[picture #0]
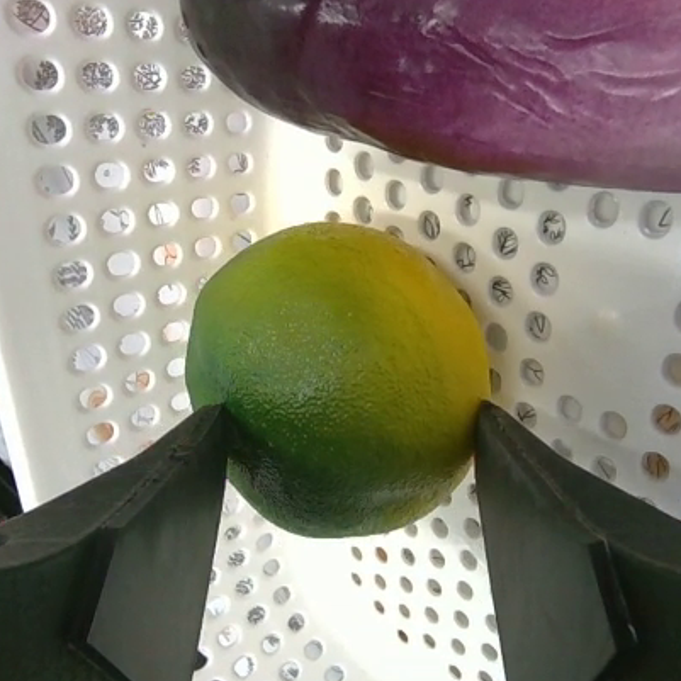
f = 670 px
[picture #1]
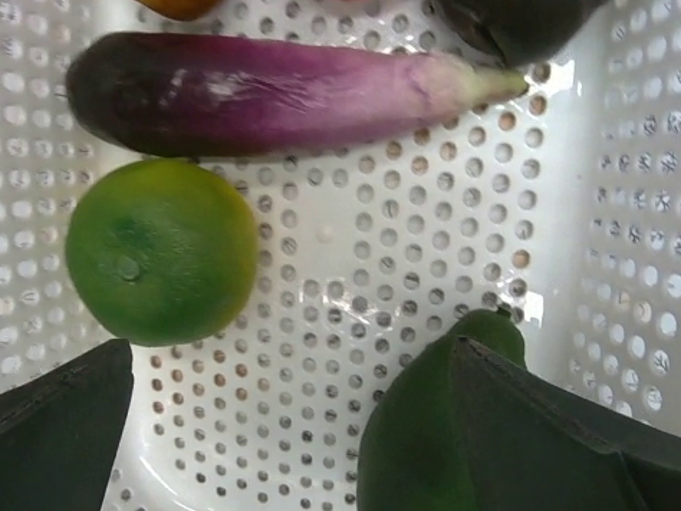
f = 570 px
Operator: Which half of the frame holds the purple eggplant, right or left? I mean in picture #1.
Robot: left
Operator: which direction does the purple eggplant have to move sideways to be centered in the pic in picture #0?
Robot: left
